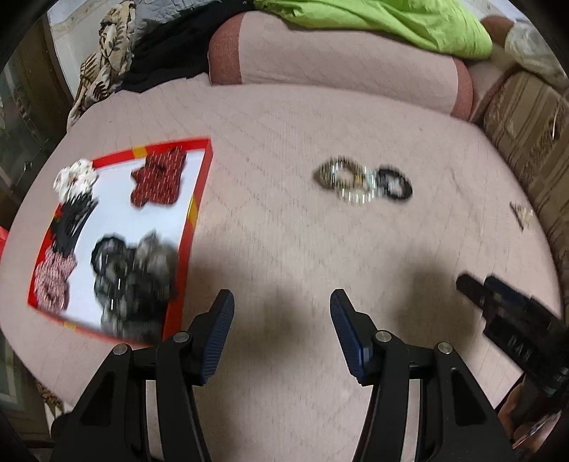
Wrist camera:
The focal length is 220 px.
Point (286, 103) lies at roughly 369 mm from the camera.
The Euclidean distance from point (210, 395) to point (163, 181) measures 225 mm.
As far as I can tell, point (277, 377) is 153 mm from the camera.
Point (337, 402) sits 141 mm from the camera.
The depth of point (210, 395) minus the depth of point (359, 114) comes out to -216 mm.
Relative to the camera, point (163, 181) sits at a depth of 218 mm.
